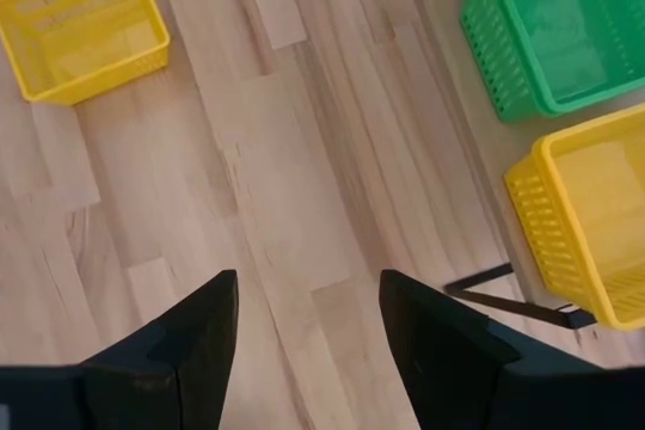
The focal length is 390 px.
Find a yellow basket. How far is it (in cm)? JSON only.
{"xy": [83, 43], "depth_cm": 43.4}
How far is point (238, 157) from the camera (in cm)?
42.7
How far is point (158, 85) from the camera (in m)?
0.433
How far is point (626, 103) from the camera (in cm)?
28.4
